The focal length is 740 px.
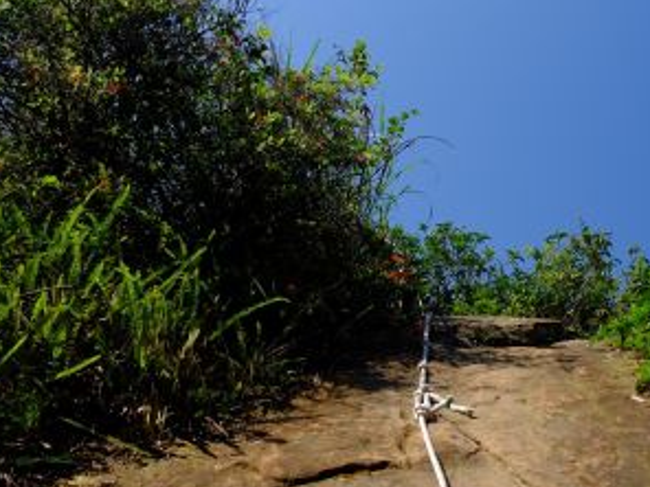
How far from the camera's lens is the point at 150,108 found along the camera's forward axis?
554 centimetres

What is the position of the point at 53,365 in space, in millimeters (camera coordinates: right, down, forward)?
(-1141, 523, 3317)

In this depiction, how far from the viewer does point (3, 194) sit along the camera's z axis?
5212 mm

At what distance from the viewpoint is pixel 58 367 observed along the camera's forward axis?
3.41 meters

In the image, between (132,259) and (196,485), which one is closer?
(196,485)

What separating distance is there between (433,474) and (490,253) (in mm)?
5479

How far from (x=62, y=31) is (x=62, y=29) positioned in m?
0.02

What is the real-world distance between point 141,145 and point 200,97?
1.92ft

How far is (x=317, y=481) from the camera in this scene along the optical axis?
3.02 metres

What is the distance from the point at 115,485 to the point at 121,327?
3.27 feet

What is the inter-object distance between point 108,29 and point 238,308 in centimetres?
221

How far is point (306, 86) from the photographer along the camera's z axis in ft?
19.8

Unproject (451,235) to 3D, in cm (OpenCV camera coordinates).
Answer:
(139, -8, 800)

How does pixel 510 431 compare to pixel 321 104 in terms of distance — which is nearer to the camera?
pixel 510 431

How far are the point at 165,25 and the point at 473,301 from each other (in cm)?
428

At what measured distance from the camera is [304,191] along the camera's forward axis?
5711mm

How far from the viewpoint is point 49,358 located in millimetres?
3411

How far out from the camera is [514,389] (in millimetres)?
4491

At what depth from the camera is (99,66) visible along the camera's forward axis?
5.57m

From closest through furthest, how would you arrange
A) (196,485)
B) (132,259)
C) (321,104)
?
(196,485) < (132,259) < (321,104)

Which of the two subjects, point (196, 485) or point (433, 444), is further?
point (433, 444)

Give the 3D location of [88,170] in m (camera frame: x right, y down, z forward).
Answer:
(-1.60, -0.50, 5.37)

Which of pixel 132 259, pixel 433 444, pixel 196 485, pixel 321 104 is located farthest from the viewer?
pixel 321 104
